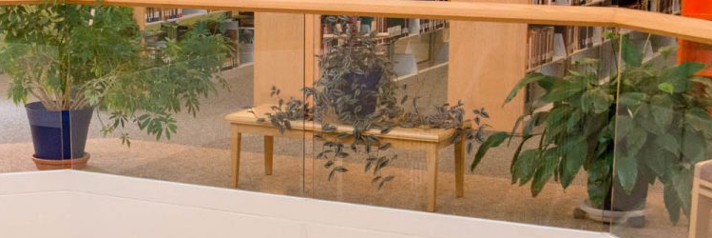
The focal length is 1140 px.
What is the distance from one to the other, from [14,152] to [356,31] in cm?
164

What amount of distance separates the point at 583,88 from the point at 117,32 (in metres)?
1.96

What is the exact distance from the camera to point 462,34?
14.3 ft

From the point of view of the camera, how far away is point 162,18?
482 cm

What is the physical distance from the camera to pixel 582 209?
434 centimetres

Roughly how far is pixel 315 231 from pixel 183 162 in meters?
0.65

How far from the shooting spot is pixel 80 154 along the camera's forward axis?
4.95m

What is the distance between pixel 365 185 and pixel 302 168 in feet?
0.87

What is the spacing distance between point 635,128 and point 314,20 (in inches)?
50.5

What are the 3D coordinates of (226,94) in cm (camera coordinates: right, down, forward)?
(-53, -10, 467)

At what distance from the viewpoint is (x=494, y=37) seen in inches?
169

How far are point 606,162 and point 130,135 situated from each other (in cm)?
199

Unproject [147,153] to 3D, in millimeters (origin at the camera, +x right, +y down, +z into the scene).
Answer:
(-904, 153, 4881)

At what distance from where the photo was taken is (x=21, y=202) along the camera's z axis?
194 inches

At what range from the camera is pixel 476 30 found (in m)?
4.32

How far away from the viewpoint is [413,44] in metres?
4.43

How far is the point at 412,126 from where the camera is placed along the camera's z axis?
176 inches

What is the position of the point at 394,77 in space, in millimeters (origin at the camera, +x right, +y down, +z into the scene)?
(149, -163, 4505)
